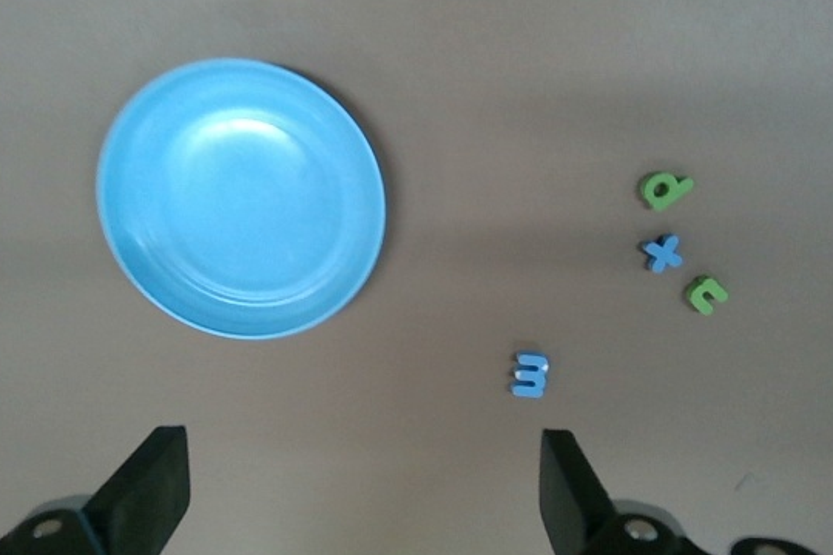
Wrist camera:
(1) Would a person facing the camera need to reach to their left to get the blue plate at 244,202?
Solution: no
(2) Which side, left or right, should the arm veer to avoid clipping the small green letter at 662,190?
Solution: left
